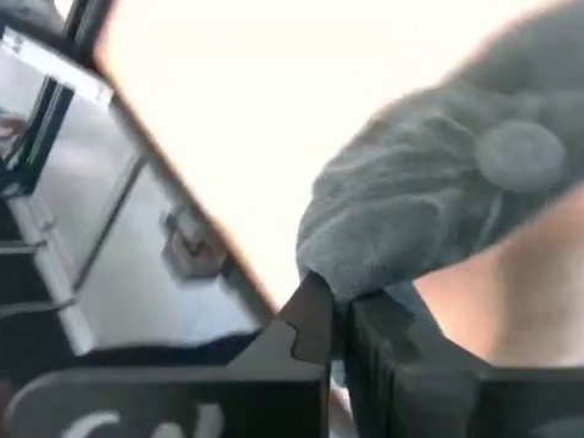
Q: I'd like the distance from the camera to the surface at (522, 267). In cm, please.
A: 25.1 cm
Q: I'd like the distance from the camera to the surface at (133, 301). In cm, please.
A: 204.2 cm
Q: I'd like the distance from the camera to the surface at (341, 62). In cm, please.
A: 34.4 cm
Q: I'd like the distance from the camera to the surface at (241, 65). In cm, please.
A: 42.2 cm
Q: I'd like the distance from the camera to the surface at (383, 309). In cm, please.
A: 7.6 cm
Q: I'd like the distance from the camera to the surface at (13, 79). In cm, please.
A: 286.1 cm
Q: Is the surface at (1, 374) more than 88 cm from where the picture was taken?
A: yep
Q: What distance separates the surface at (1, 374) from the surface at (341, 62), in cm?
A: 224.7 cm
